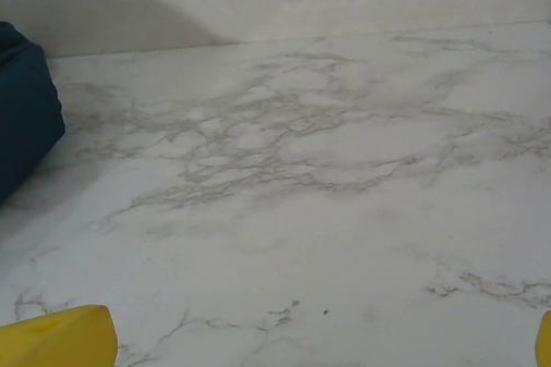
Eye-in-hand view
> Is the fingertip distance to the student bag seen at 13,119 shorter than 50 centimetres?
Yes
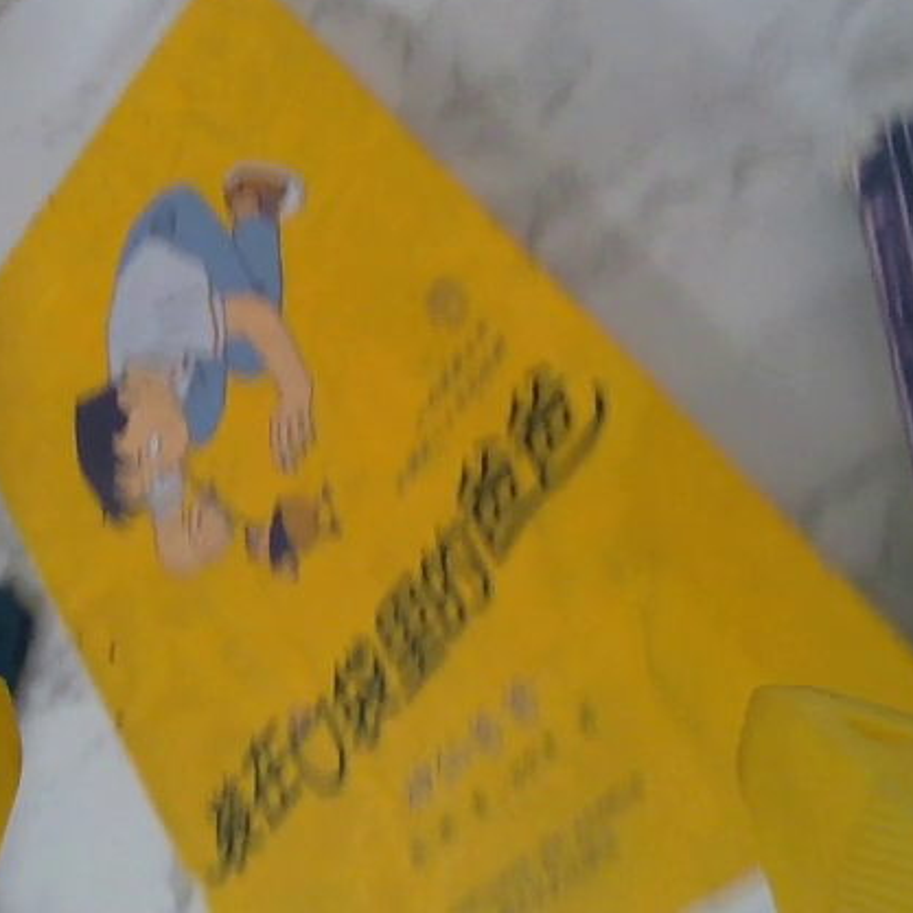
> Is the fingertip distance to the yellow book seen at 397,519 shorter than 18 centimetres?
Yes
